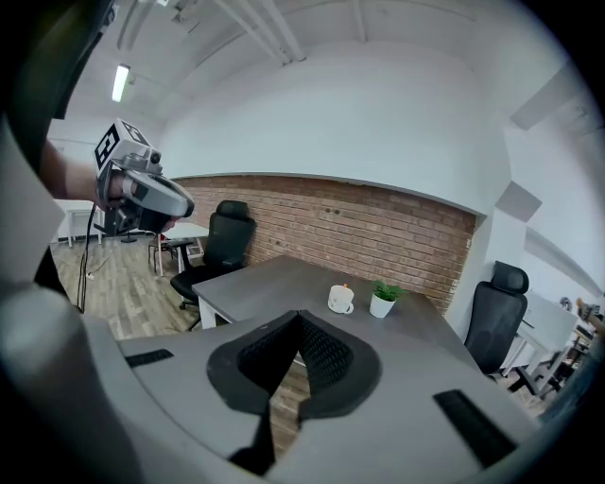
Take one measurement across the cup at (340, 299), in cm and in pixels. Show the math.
Real size ≈ 9.8 cm
Opposite edges: (328, 298), (352, 300)
Size in the image = √((352 - 328)² + (300 - 298)²) = 24 px
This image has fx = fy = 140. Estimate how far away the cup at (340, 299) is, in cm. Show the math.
Distance from the camera = focal length · real size / size in the image = 140 · 9.8 / 24 = 57.2 cm
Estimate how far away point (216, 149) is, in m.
1.34
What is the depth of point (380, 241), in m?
0.95
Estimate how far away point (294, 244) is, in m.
1.21
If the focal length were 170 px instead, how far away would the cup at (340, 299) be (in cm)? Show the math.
Distance from the camera = focal length · real size / size in the image = 170 · 9.8 / 24 = 69.4 cm
